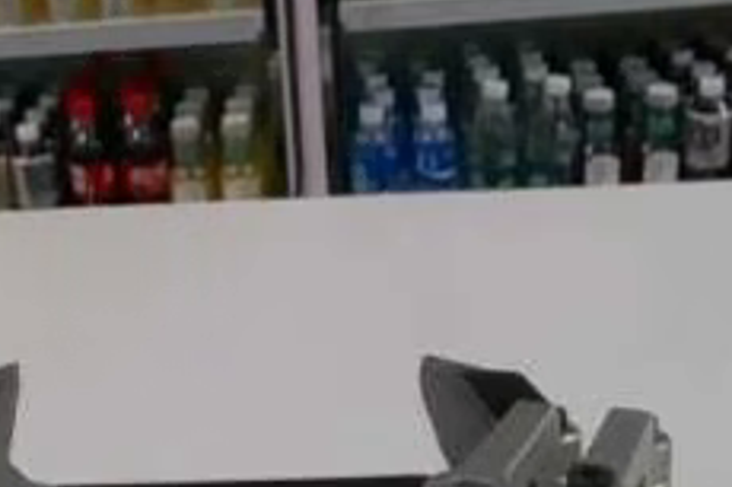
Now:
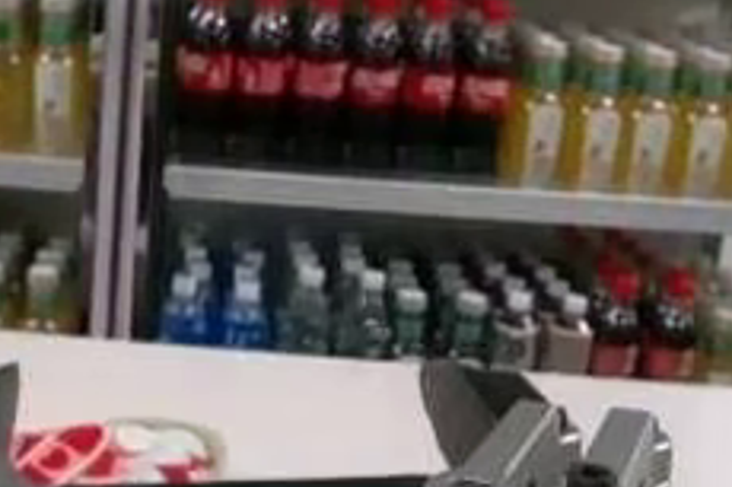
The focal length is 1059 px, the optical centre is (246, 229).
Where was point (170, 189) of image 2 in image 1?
[346, 24]
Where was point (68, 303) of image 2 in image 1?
[262, 146]
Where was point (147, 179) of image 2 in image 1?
[324, 17]
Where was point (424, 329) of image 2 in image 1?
[615, 127]
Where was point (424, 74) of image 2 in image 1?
out of view
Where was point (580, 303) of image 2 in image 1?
out of view
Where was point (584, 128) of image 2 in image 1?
out of view
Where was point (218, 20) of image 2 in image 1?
out of view
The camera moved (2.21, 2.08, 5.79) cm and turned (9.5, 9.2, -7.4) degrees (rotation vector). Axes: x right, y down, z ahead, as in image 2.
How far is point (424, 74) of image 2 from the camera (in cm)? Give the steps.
In image 1: out of view, so can't triangulate
Estimated depth ≈ 131.8 cm
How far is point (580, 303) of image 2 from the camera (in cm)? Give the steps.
In image 1: out of view, so can't triangulate
Estimated depth ≈ 137.6 cm
